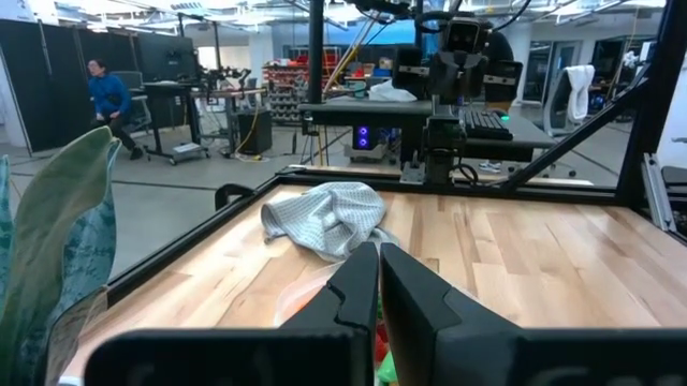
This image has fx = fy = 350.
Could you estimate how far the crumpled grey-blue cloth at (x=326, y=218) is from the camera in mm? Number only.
576
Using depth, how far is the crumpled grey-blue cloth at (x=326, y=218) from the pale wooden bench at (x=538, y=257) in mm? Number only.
326
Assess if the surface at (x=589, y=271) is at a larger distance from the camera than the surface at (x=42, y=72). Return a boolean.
false
